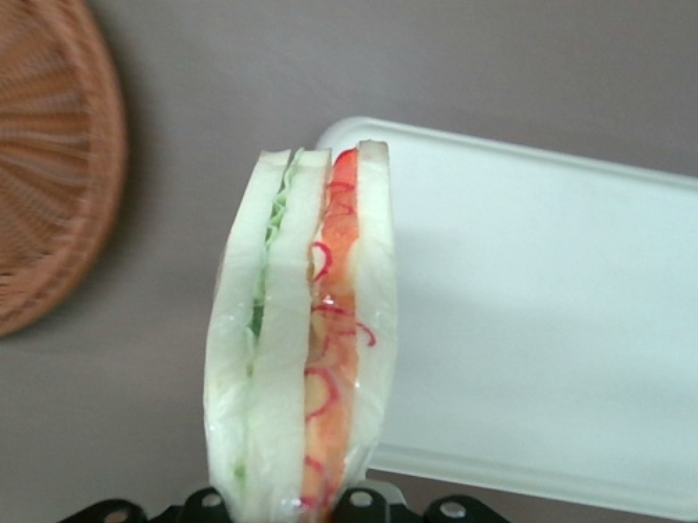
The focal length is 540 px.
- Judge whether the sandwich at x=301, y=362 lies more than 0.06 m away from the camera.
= Yep.
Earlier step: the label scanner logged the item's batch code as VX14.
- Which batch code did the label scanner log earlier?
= VX14
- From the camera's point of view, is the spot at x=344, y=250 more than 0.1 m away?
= Yep.
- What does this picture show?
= A gripper at the bottom edge is at a sandwich in clear wrapping, with a white tray to the right and part of a round woven wicker item at the upper left on a grey surface.
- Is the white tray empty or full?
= Empty
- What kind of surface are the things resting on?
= A plain grey surface
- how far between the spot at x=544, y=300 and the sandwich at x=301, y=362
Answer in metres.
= 0.330
